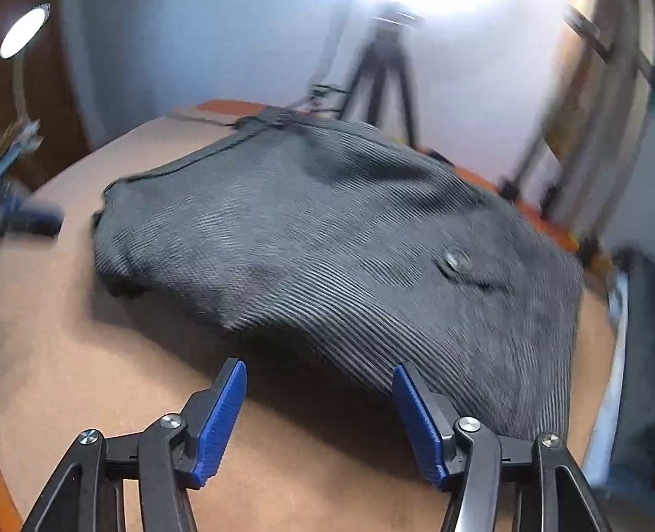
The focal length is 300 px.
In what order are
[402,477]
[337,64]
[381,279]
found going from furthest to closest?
[337,64], [381,279], [402,477]

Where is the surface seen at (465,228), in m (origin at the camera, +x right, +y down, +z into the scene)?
(0.116, -0.033, 0.234)

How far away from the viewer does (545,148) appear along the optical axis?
0.282 m

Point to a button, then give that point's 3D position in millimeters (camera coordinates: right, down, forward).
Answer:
(455,259), at (98, -6, 217)

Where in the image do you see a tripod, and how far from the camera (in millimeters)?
[386, 70], 243 millimeters

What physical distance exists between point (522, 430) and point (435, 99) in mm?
390

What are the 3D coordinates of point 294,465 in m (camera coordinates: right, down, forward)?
(-0.016, 0.105, 0.132)

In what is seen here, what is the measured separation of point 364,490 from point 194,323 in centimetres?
15.1

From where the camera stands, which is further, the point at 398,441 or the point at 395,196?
the point at 395,196

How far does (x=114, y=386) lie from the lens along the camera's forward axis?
149mm

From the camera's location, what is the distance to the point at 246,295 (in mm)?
166

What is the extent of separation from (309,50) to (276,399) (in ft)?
1.641

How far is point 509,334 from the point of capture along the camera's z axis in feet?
0.584

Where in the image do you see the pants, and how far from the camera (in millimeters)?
(337, 250), 207 millimeters

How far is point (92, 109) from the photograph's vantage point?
3.831 feet

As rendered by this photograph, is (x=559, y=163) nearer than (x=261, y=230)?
No

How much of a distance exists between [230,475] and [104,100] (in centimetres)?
173.9

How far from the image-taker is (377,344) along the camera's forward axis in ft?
0.464

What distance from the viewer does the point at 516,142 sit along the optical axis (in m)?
0.307

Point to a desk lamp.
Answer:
[23,32]

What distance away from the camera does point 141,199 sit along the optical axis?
0.244 metres
